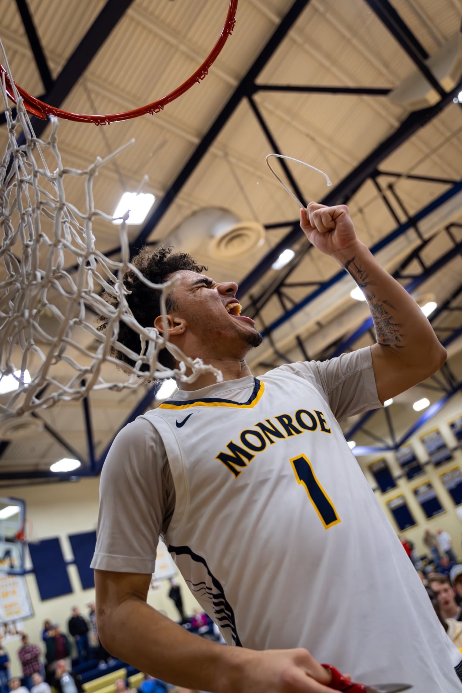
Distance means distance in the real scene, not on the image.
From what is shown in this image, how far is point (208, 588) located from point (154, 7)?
21.1 feet

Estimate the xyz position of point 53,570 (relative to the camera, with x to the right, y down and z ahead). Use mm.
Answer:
(-3883, 4897, 12023)

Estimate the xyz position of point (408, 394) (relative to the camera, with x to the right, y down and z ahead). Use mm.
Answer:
(5602, 1534, 17375)

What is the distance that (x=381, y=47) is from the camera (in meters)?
7.38

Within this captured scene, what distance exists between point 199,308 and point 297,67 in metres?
6.70

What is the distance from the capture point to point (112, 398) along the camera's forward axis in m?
12.6

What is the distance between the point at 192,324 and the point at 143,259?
1.63 feet

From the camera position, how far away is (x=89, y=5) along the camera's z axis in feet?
18.7

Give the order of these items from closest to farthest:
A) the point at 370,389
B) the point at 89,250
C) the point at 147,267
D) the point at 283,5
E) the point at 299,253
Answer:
the point at 89,250, the point at 370,389, the point at 147,267, the point at 283,5, the point at 299,253

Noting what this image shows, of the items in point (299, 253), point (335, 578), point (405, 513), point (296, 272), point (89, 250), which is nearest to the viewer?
point (335, 578)

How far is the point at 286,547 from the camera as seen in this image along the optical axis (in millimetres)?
1165

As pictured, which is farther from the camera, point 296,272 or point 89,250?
point 296,272

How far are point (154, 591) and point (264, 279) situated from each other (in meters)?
7.85

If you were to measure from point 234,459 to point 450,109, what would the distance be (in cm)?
925

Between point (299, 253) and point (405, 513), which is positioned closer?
point (299, 253)

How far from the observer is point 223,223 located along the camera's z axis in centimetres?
669

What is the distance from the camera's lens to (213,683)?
996mm

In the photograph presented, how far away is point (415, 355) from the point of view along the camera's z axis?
1.65m

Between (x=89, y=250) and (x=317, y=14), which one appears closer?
(x=89, y=250)

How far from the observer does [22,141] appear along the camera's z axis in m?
2.89

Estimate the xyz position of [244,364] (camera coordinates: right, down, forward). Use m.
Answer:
(0.04, 0.06, 1.75)

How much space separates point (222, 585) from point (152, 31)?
6.49 metres

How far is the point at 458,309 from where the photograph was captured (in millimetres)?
15375
